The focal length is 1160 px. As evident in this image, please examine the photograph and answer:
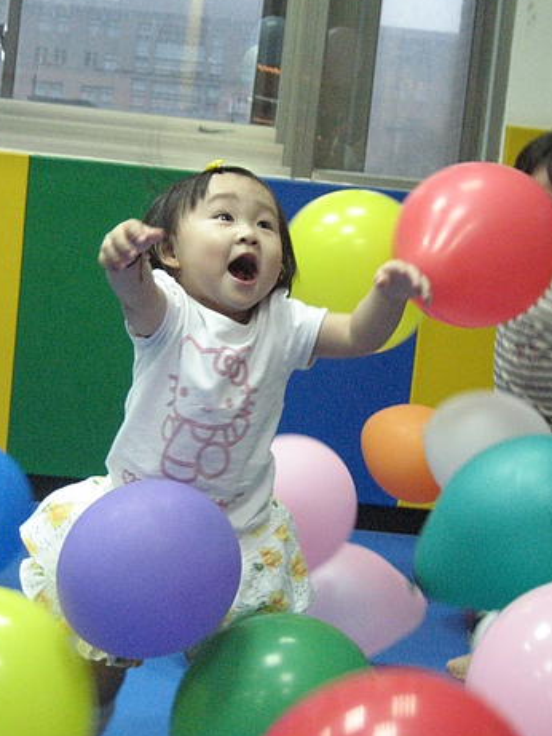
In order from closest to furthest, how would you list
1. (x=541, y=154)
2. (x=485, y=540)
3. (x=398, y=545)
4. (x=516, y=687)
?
(x=516, y=687), (x=485, y=540), (x=541, y=154), (x=398, y=545)

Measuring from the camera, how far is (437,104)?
2903mm

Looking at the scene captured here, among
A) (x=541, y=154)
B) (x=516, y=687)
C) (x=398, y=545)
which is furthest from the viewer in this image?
(x=398, y=545)

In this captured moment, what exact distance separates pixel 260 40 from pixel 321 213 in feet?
4.80

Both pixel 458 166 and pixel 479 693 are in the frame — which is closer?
pixel 479 693

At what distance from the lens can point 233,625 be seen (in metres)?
1.15

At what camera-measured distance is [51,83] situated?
290cm

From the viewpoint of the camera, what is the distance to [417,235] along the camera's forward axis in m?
1.29

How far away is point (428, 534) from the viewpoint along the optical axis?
1355 mm

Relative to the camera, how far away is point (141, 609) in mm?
1012

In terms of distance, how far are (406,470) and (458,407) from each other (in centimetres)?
34

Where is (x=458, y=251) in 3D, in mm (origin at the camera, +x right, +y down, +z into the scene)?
(194, -124, 1245)

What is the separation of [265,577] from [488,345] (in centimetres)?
140

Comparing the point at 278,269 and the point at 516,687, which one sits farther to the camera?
the point at 278,269

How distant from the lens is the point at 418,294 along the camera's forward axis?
1.20 meters

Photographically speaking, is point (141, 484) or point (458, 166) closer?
point (141, 484)

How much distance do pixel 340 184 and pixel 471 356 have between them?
0.48 m

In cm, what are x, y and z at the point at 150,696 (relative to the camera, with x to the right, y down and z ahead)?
(-16, 42, 147)

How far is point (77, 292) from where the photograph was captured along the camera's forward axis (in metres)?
2.53

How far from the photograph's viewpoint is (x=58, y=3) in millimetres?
2893

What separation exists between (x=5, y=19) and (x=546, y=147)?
1.65 meters

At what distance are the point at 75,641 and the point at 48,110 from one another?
1.94 m

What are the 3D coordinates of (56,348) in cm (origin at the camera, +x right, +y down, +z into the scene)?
(-48, -4, 254)
